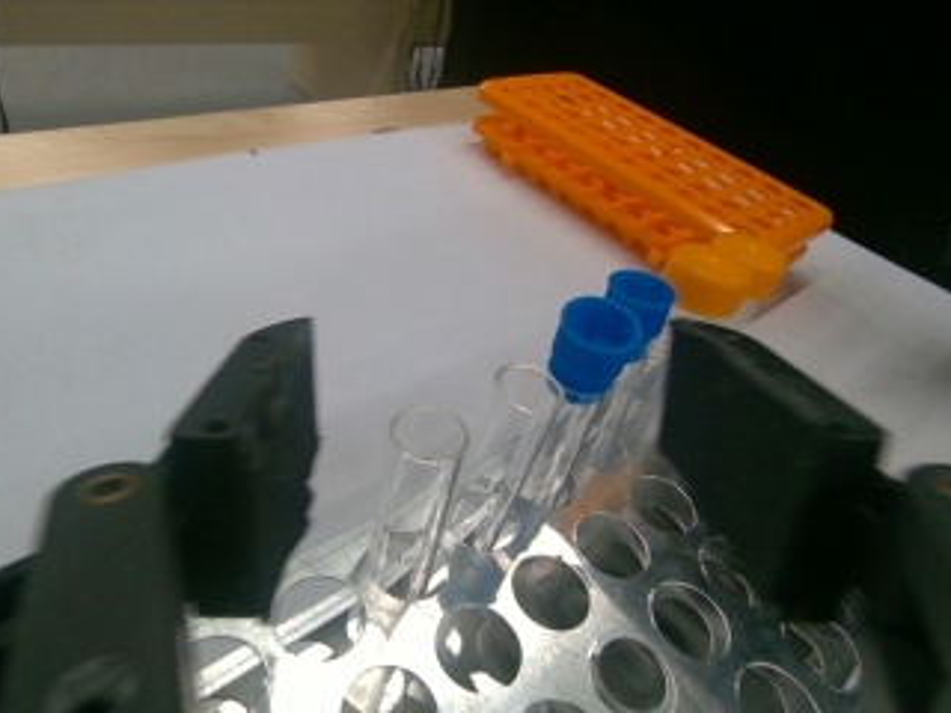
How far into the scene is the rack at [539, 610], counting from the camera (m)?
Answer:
Around 0.14 m.
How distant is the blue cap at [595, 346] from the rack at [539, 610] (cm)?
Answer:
Around 6 cm.
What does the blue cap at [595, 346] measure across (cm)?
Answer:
Around 2 cm.
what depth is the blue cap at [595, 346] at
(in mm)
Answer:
Around 127 mm.
